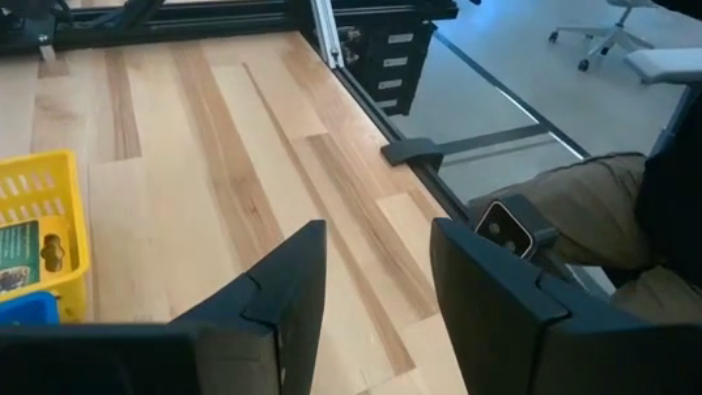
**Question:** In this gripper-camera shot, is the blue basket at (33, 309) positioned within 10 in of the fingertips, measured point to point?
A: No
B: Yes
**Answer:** B

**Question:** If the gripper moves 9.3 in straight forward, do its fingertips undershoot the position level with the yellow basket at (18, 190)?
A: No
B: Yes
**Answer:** A

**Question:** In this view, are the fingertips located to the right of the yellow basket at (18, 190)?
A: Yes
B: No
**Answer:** A

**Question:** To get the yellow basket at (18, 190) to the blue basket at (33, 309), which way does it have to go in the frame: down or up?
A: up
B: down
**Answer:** B

